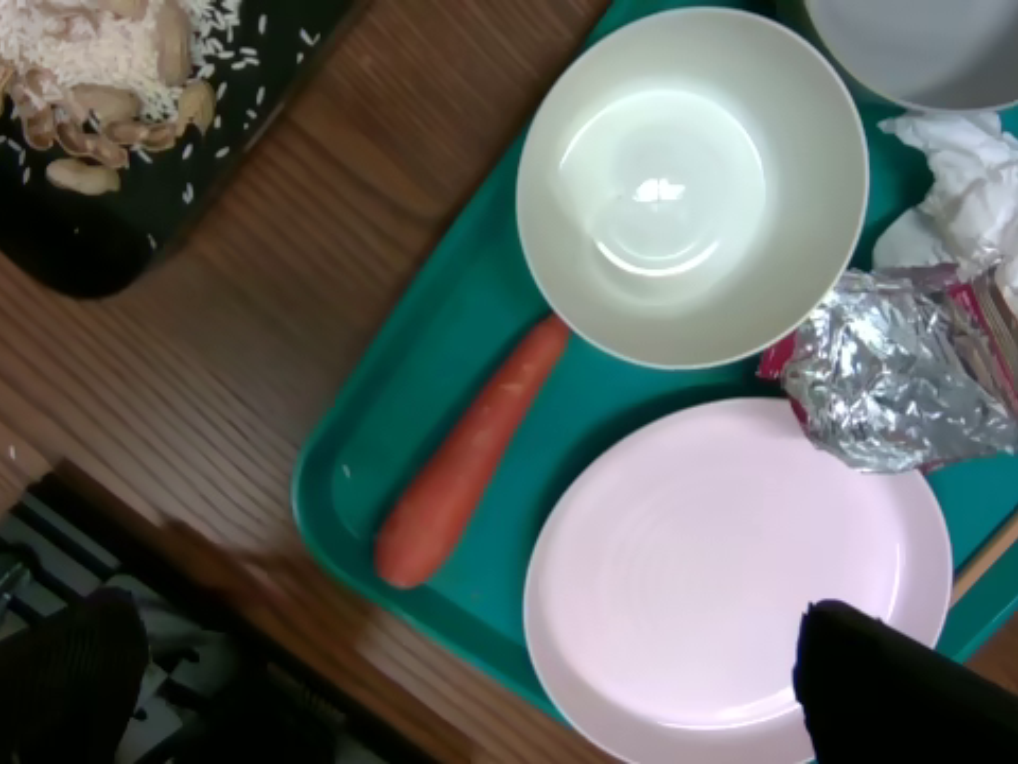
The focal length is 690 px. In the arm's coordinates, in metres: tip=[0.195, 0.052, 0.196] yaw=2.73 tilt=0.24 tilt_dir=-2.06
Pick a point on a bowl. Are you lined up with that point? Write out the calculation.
Bowl: at (694, 166)
Where the gripper would land: (462, 358)
Gap right in the picture ≈ 0.091 m
Gap up in the picture ≈ 0.079 m
Picture right, in the arm's axes = (cos(yaw), sin(yaw)) = (cos(2.73), sin(2.73)) = (-0.916, 0.400)
Picture up, in the arm's axes = (-sin(yaw), cos(yaw)) = (-0.400, -0.916)
Move = gap right · picture right + gap up · picture up = 0.091 · (-0.916, 0.400) + 0.079 · (-0.400, -0.916) = (-0.115, -0.036) m
Target = tip + move = (0.195, 0.052) + (-0.115, -0.036) = (0.080, 0.016) m
Length of the move = √((-0.115)² + (-0.036)²) = 0.121 m
Lined up (within 0.02 m)? 0.121 ≥ 0.02, so no
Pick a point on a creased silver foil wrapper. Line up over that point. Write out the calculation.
Creased silver foil wrapper: at (902, 370)
Where the gripper would land: (462, 358)
Gap right in the picture ≈ 0.160 m
Gap up in the picture ≈ 0.006 m
Picture right, in the arm's axes = (cos(yaw), sin(yaw)) = (cos(2.73), sin(2.73)) = (-0.916, 0.400)
Picture up, in the arm's axes = (-sin(yaw), cos(yaw)) = (-0.400, -0.916)
Move = gap right · picture right + gap up · picture up = 0.160 · (-0.916, 0.400) + 0.006 · (-0.400, -0.916) = (-0.149, 0.059) m
Target = tip + move = (0.195, 0.052) + (-0.149, 0.059) = (0.046, 0.111) m
Length of the move = √((-0.149)² + 0.059²) = 0.160 m
Lined up to begin with (within 0.02 m)? 0.160 ≥ 0.02, so no
